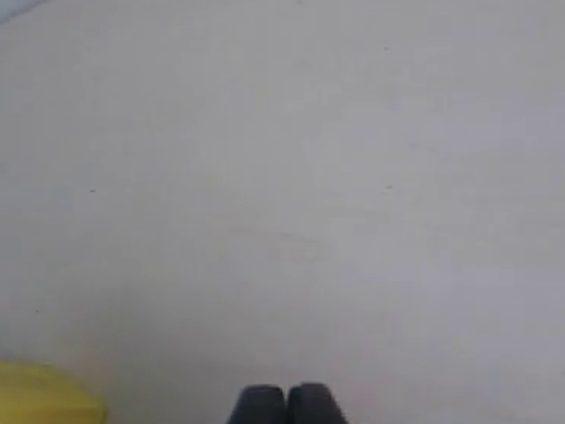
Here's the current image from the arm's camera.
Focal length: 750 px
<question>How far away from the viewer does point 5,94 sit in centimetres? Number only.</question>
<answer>48.2</answer>
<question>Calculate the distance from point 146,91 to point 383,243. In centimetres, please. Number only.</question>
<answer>17.1</answer>
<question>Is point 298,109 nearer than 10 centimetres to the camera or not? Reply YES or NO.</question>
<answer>NO</answer>
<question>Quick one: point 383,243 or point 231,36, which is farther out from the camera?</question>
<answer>point 231,36</answer>
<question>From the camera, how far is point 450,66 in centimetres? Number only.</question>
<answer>24.1</answer>
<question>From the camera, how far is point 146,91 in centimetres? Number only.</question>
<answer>36.5</answer>
